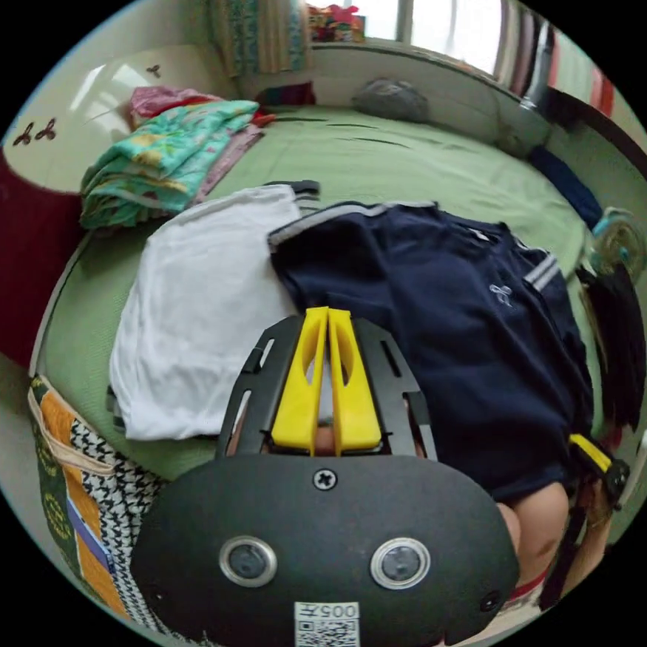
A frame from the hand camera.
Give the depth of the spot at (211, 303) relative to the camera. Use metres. Depth: 0.26 metres.
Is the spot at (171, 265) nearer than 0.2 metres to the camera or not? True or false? False.
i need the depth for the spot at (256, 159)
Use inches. 21 inches, roughly.
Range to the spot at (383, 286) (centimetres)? Around 28 centimetres.
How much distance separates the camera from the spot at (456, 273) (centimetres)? 29 centimetres from the camera.
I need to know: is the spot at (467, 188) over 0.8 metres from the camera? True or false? False.
